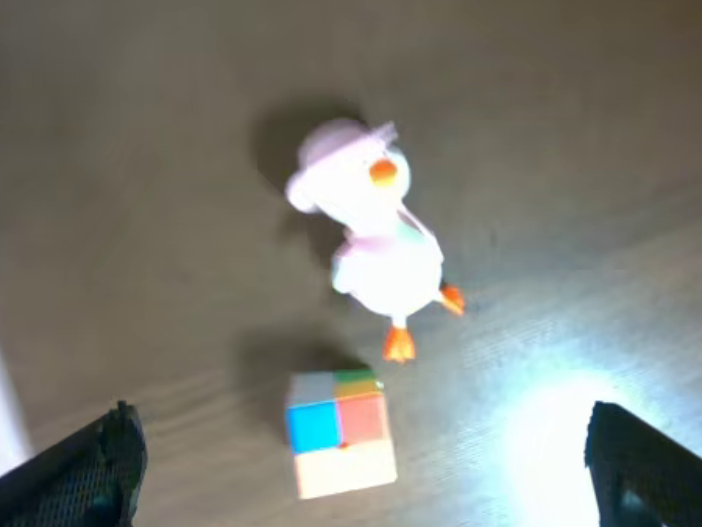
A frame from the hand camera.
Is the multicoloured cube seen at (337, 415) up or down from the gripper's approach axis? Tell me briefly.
Go down.
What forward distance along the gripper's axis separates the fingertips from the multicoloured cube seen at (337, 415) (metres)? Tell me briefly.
About 0.131 meters.
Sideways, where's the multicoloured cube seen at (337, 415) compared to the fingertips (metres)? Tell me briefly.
Close to 0.009 meters left.
